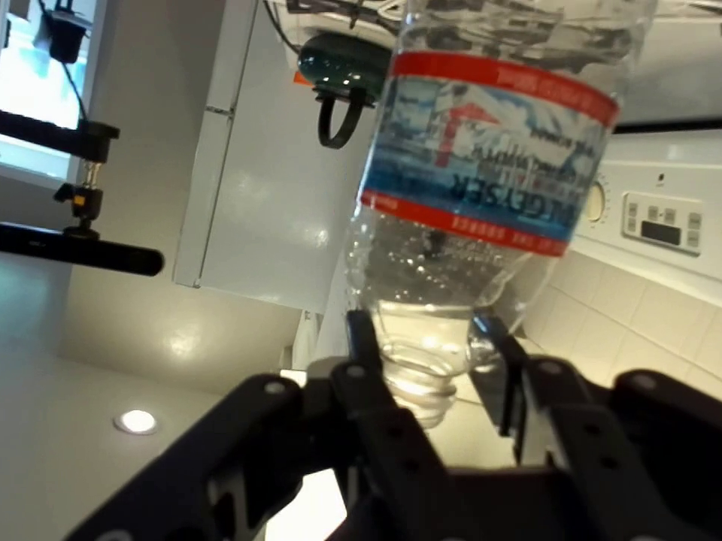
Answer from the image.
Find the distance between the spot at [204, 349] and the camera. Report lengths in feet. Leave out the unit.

8.5

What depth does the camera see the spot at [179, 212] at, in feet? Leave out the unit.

8.0

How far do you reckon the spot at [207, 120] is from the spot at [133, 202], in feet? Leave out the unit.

3.1

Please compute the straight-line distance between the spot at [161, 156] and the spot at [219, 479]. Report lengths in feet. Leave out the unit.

8.3

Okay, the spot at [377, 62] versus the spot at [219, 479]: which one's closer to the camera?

spot at [219, 479]

